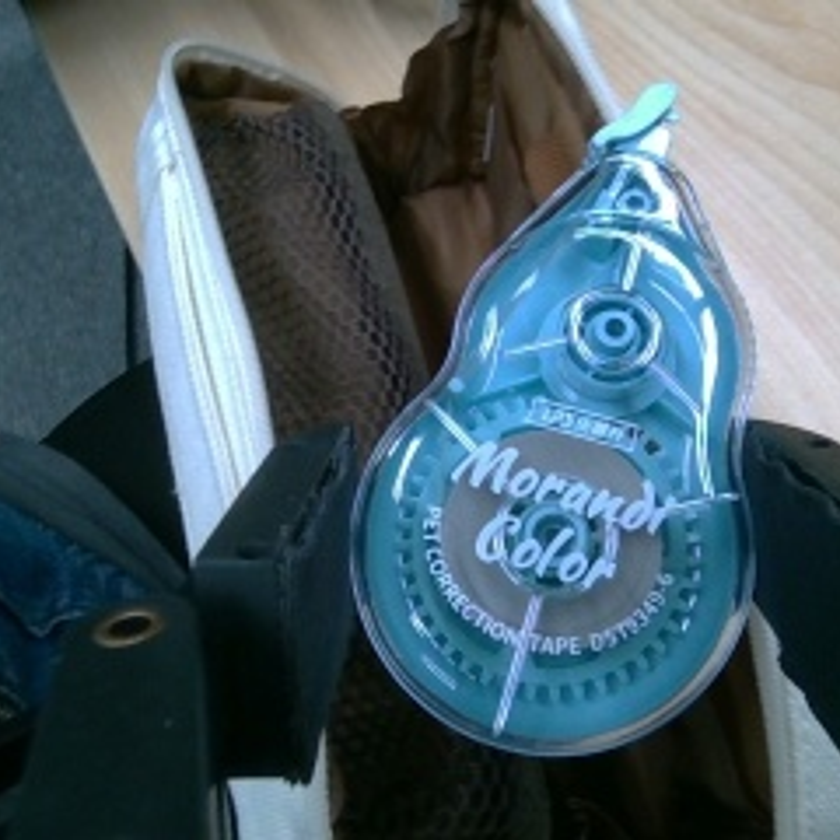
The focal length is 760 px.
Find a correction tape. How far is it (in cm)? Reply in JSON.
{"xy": [551, 533], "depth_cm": 8.9}
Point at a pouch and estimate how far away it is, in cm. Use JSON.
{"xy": [330, 211], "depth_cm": 19.1}
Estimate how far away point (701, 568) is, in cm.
9.0
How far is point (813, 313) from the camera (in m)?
0.239
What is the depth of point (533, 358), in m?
0.092
